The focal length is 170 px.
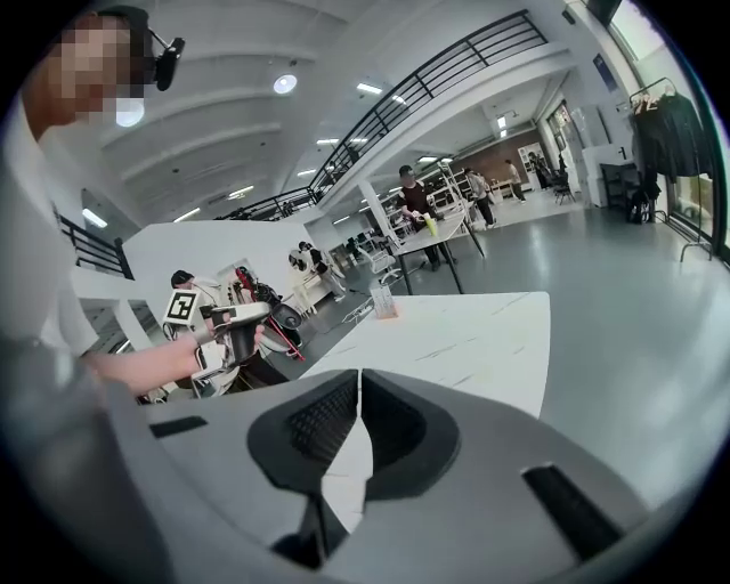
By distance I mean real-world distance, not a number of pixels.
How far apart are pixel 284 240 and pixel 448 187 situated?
3.775 m

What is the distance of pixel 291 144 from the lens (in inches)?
175.73

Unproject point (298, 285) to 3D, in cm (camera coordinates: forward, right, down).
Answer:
(371.8, -146.2, -6.4)

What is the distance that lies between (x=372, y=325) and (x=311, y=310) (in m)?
3.461

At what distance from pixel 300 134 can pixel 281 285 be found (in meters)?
4.846

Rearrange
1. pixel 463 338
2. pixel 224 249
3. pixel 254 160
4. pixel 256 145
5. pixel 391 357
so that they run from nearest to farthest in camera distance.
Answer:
1. pixel 463 338
2. pixel 391 357
3. pixel 224 249
4. pixel 256 145
5. pixel 254 160

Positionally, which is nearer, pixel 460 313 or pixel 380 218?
pixel 460 313

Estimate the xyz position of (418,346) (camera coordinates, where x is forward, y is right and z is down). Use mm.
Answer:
(494, 163, 174)

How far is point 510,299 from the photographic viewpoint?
43.3cm

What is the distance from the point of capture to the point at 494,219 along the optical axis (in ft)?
11.208

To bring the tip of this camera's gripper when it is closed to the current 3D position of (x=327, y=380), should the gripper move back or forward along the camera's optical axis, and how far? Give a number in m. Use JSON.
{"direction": "back", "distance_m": 0.021}

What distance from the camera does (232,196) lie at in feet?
16.845

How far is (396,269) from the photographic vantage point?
10.867 ft

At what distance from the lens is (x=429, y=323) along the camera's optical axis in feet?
1.830

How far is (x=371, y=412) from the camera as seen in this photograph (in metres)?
0.088

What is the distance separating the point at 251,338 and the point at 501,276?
228.3cm

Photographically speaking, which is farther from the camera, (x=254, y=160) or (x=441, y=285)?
(x=254, y=160)

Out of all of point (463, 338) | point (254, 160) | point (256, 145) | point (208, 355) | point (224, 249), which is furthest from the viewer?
point (254, 160)

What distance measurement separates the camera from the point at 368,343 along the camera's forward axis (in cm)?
63.0

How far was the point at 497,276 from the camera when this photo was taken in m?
1.719

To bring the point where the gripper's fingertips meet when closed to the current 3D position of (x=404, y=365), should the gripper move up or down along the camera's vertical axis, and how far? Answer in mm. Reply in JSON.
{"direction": "down", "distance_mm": 163}

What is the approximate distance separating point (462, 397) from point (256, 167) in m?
7.551

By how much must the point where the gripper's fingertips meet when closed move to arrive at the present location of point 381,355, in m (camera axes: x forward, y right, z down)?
(0.433, 0.064, 0.164)

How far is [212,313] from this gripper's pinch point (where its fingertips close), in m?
0.297

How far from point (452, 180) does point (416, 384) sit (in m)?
4.398

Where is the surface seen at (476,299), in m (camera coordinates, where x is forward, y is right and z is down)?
(0.526, 0.381, 0.037)

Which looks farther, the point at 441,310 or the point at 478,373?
the point at 441,310
